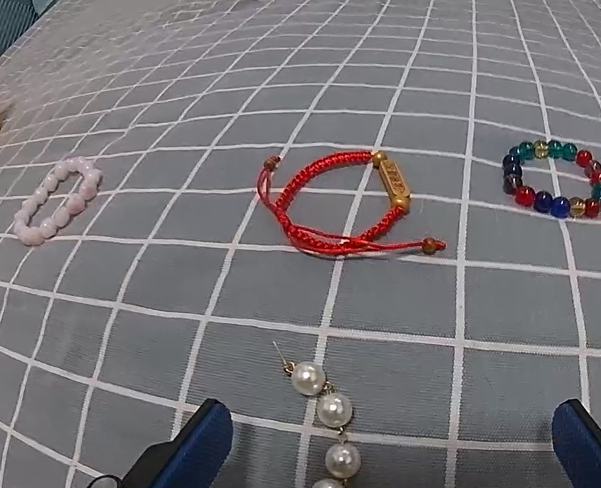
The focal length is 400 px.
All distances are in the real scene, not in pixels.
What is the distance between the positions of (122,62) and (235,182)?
325mm

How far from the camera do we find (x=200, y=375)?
144mm

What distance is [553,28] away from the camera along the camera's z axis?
335mm

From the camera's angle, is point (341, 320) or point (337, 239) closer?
point (341, 320)

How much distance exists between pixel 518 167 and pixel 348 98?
12.0cm

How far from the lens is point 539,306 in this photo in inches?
5.25

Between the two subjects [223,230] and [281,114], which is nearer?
[223,230]

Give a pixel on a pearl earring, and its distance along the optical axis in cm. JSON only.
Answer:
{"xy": [334, 410], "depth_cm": 12.2}

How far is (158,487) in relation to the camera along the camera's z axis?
0.07 m

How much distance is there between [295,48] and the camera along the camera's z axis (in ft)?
1.07

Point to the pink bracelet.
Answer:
[56,200]

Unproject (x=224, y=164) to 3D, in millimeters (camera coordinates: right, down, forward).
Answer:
(-45, -46, 223)

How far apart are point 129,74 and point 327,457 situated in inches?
16.01

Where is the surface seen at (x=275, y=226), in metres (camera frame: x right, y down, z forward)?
(-0.012, -0.008, 0.183)

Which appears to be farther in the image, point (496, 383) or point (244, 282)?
point (244, 282)

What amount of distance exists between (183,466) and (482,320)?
0.11 metres

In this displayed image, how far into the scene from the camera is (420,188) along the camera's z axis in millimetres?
185

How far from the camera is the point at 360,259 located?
0.534 ft

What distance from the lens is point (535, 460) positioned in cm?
10.0
